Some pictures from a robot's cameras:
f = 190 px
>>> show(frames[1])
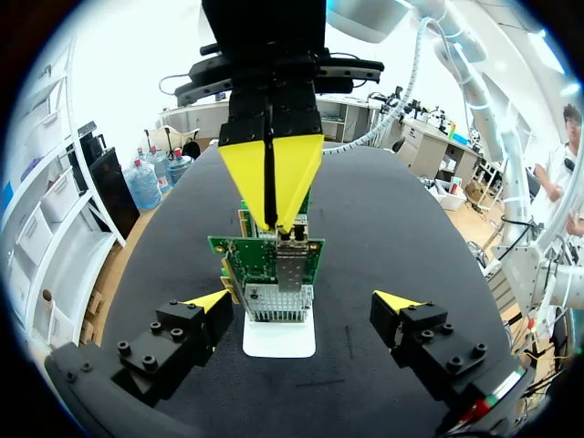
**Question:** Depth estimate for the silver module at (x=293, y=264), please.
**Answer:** Close to 9.7 cm.

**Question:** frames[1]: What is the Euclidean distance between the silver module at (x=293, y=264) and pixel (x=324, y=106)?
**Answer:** Around 289.9 cm.

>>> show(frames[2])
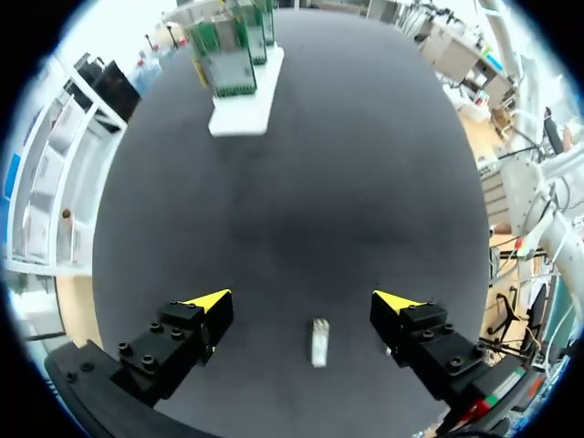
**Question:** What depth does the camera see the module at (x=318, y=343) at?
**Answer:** 17.0 cm.

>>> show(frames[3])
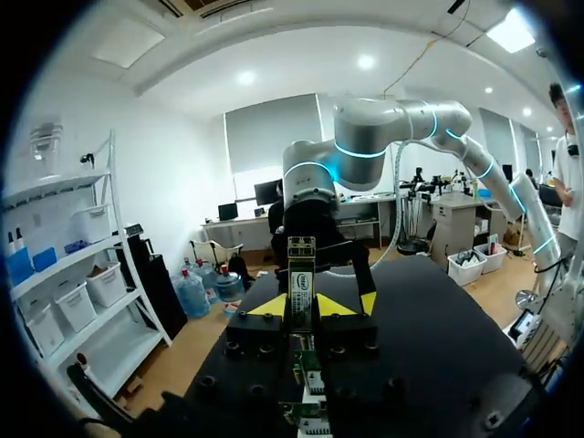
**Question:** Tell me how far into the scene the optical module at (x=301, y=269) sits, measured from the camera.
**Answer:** Roughly 10.6 cm.

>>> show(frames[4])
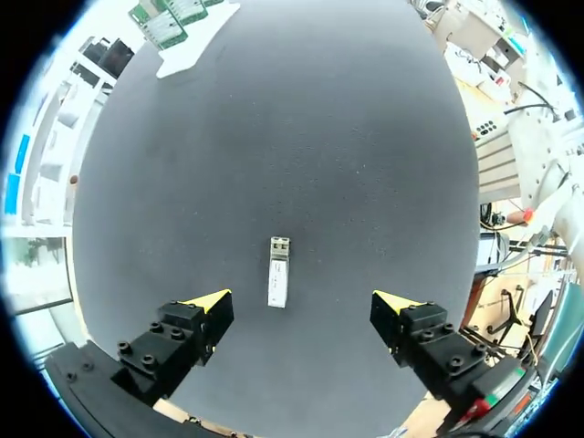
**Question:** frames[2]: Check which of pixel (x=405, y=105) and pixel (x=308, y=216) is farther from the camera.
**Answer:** That's pixel (x=405, y=105).

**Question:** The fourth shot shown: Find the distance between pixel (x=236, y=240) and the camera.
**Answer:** Roughly 14.8 cm.

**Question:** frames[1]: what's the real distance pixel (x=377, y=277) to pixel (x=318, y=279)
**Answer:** approx 8.7 cm

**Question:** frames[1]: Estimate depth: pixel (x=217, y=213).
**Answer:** It's roughly 33.4 cm from the lens.

